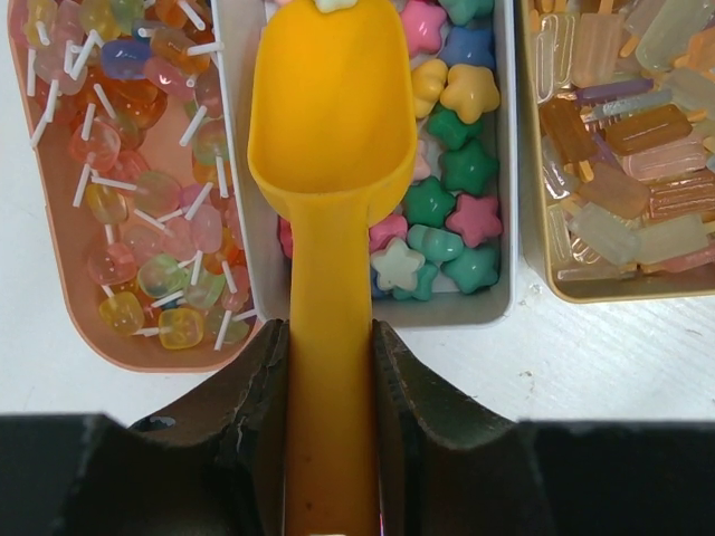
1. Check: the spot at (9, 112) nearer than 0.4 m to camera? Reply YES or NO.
YES
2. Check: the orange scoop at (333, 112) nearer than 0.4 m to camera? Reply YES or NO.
YES
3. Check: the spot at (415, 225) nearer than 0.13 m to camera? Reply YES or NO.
NO
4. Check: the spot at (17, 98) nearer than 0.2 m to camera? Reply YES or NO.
NO
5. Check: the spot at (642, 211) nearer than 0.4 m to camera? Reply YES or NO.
YES
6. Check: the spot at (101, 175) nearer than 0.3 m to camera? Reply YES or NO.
YES
